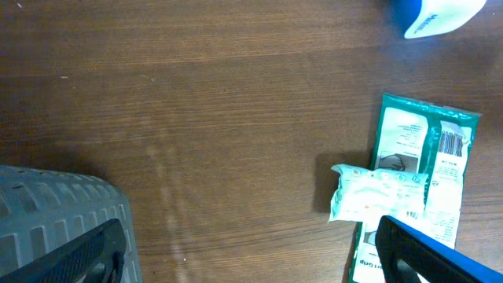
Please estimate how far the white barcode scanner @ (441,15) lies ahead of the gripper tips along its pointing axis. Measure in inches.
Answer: It's 12.2 inches.
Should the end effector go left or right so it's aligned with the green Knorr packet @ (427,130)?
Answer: Pretty sure it's right.
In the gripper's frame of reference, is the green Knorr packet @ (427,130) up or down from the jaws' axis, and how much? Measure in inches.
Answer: It's 2.8 inches down in the gripper's frame.
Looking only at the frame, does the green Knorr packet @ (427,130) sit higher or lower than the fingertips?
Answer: In the frame, the green Knorr packet @ (427,130) appears higher than the fingertips.
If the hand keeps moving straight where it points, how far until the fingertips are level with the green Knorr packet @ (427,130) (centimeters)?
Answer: 25.6 centimeters ahead.
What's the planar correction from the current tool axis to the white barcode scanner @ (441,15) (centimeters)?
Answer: Go 25.3 centimeters right and 7.6 centimeters up.
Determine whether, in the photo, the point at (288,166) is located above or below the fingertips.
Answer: In the photo, the point at (288,166) is above the fingertips.
